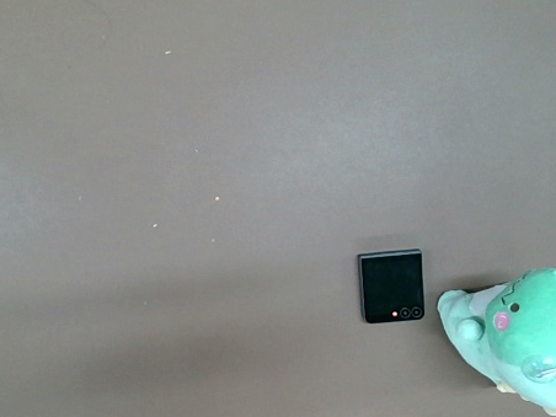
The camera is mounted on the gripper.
[request] Can I get the width of the black phone? In centimeters, please. Leave out the unit.
[reply] 7.3
[request] Depth estimate for the black phone, please. In centimeters, please. Leave out the unit.
[reply] 56.1
